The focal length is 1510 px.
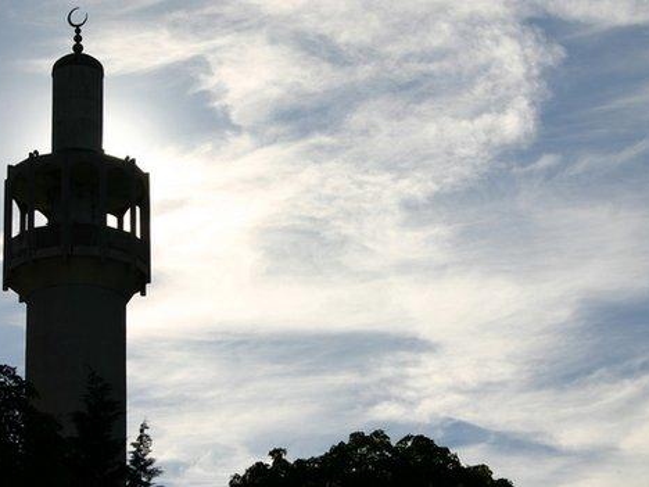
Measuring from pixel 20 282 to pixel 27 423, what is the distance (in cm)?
1099

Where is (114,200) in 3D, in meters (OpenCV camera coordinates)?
(-7.08, -1.45, 50.89)

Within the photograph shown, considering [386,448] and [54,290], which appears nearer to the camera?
[54,290]

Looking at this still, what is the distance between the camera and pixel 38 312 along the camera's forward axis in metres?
47.5

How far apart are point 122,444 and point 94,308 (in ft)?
22.1

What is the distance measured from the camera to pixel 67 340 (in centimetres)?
4658

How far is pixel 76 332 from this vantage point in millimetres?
46800

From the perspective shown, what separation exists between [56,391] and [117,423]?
215 centimetres

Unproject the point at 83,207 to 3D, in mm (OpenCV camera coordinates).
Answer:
(-7866, -1179, 49395)

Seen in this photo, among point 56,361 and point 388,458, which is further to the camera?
point 388,458

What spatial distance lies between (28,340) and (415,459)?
16430 mm

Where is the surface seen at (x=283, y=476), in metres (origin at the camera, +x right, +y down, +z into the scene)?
(-1.49, 8.48, 54.98)

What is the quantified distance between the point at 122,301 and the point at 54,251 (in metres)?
2.78

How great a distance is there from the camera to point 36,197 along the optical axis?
163ft

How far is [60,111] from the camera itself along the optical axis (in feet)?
165

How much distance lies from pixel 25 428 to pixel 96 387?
346 cm

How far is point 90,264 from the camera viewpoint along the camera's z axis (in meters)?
47.9

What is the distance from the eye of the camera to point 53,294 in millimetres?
47462

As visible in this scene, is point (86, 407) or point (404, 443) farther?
point (404, 443)

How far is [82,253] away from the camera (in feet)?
157

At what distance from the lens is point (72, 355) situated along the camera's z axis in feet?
152
